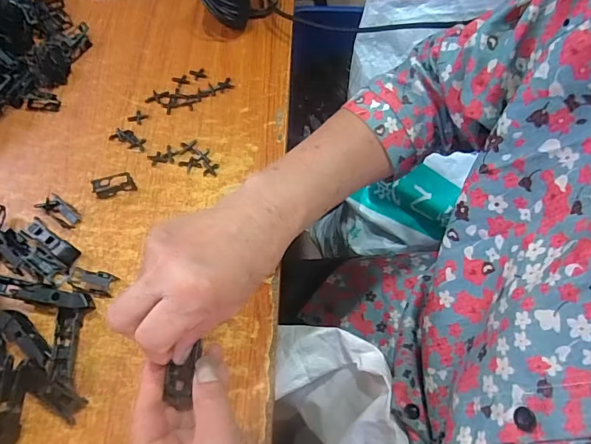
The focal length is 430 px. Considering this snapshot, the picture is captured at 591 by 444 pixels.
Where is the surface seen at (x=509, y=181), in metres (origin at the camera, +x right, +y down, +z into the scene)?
(0.136, -0.026, 0.272)

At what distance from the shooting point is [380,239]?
0.720 meters

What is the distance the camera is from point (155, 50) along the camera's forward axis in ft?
1.783

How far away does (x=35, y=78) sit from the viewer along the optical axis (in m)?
0.506

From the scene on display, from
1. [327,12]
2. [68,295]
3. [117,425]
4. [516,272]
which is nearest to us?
[516,272]

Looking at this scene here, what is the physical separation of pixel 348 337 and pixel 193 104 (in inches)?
12.28

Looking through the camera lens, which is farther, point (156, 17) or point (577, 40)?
point (156, 17)

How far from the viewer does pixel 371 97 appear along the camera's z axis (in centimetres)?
35.0

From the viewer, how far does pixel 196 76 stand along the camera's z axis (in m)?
0.519

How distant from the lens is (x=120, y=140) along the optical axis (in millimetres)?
472

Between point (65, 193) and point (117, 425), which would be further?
point (65, 193)

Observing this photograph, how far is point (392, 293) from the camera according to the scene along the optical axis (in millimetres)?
466

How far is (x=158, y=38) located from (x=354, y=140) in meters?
0.358

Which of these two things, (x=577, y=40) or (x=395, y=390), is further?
(x=395, y=390)

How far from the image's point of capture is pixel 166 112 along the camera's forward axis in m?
0.493

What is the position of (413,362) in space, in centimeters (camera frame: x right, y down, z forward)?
(10.2, 12.2, 37.2)

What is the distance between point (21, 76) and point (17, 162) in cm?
11.6

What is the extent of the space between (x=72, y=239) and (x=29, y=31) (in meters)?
0.312

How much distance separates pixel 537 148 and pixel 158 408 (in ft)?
0.951

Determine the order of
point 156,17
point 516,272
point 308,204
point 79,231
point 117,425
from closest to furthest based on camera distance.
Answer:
point 516,272, point 308,204, point 117,425, point 79,231, point 156,17

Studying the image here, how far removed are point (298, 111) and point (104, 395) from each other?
80.5 centimetres

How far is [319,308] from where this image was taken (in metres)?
0.482

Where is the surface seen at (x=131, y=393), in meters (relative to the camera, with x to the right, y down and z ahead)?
(-0.134, 0.141, 0.351)
